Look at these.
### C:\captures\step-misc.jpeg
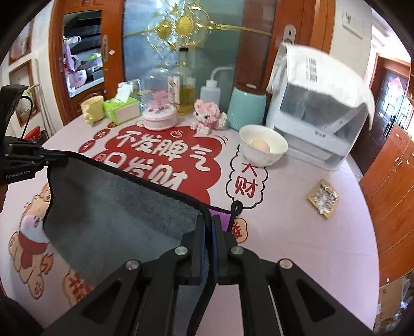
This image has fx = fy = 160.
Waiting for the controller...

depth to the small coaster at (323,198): 293mm.
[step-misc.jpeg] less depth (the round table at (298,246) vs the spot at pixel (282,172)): The round table at (298,246).
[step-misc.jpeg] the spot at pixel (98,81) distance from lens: 1063mm.
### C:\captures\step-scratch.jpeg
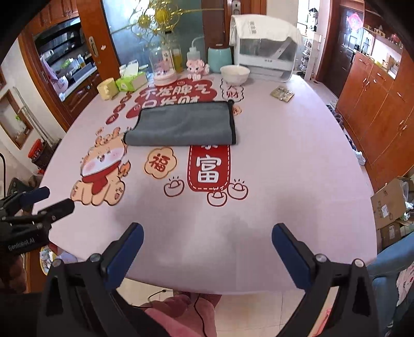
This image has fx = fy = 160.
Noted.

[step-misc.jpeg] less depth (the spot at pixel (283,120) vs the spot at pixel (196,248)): The spot at pixel (196,248).
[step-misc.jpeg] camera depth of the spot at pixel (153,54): 477mm.
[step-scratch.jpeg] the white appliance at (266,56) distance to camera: 460mm.
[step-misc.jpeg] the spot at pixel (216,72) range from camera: 422mm.
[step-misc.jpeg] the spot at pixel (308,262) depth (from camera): 199mm.
